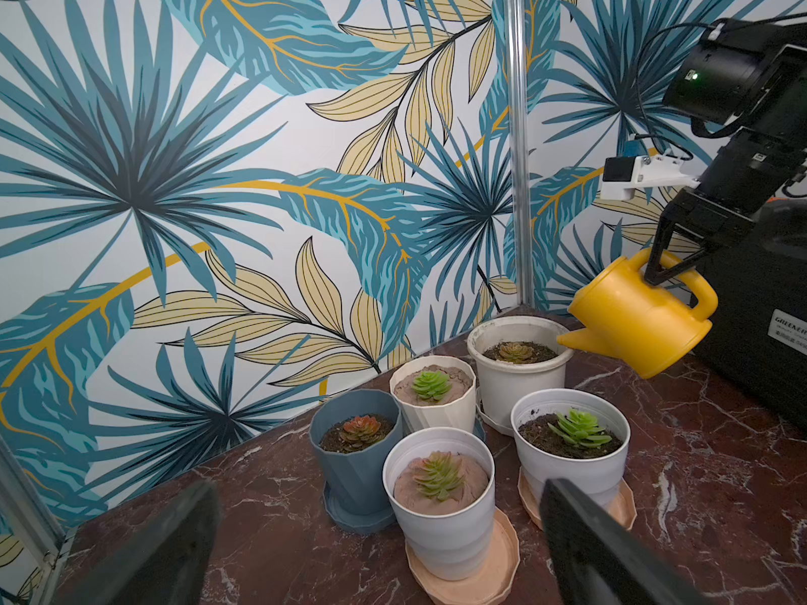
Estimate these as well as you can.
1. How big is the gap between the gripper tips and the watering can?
44 cm.
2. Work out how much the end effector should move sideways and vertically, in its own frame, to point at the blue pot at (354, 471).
Left: 3 cm, down: 30 cm.
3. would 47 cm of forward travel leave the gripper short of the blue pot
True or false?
False.
